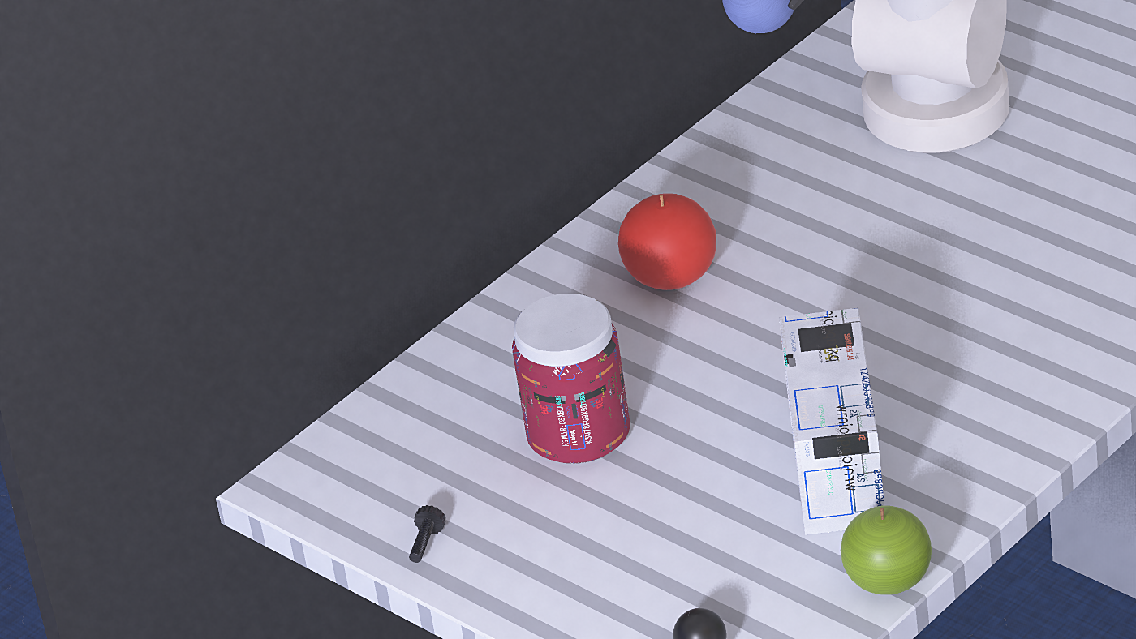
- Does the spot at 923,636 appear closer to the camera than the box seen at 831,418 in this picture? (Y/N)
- N.
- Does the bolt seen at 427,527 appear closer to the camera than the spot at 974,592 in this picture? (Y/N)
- Y.
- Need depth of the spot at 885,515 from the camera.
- Relative to the camera, the spot at 885,515 sits at a depth of 3.12 metres.
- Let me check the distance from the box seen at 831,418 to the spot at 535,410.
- The box seen at 831,418 and the spot at 535,410 are 0.25 metres apart.
